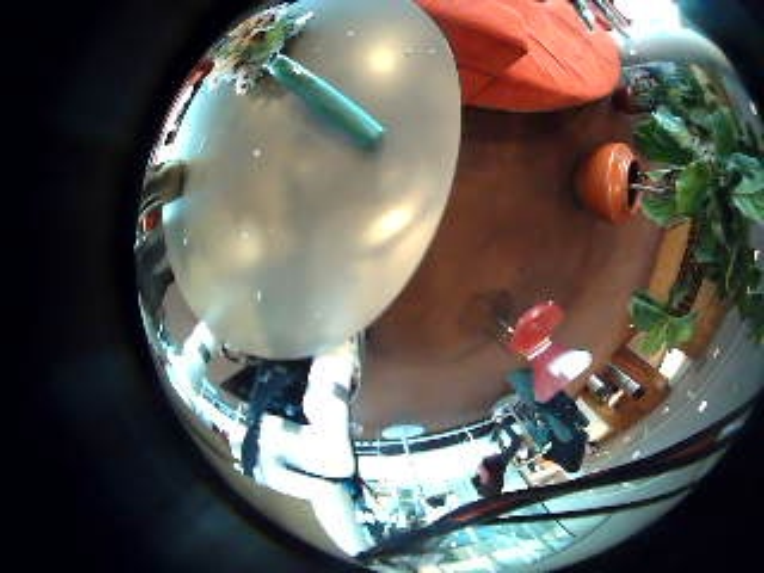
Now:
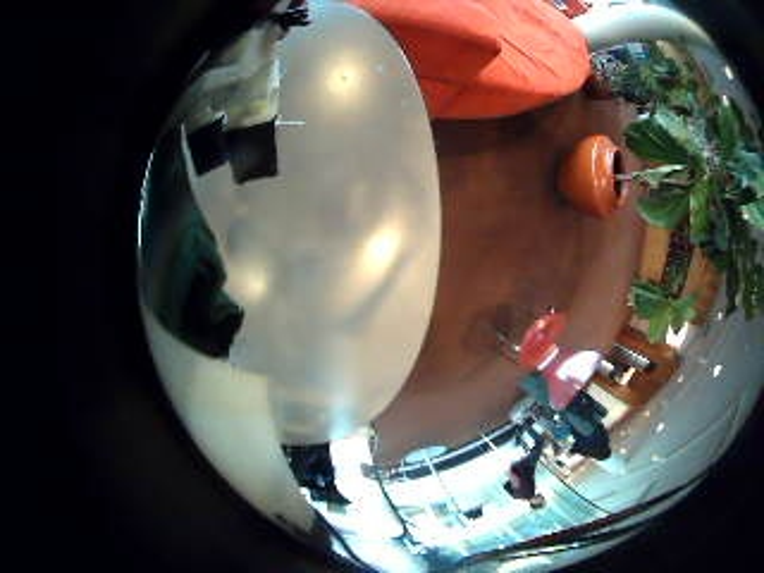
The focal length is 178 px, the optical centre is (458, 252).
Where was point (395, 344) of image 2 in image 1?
[407, 243]
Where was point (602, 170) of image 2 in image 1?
[617, 176]
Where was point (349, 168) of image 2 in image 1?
[406, 108]
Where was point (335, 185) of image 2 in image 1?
[394, 115]
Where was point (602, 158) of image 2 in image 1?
[619, 165]
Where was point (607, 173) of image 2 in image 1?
[622, 179]
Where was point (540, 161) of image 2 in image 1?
[560, 160]
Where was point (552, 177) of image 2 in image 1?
[570, 178]
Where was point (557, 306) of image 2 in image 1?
[556, 302]
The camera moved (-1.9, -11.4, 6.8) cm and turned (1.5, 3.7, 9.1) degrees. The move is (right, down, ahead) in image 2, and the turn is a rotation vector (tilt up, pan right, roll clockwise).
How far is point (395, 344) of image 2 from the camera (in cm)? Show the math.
Match in image 1: (407, 243)
Lens distortion: too large to triangulate
Depth by eye ≈ 21.3 cm
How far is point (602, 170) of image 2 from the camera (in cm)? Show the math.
Match in image 1: (617, 176)
Lens distortion: too large to triangulate
Depth by eye ≈ 91.9 cm
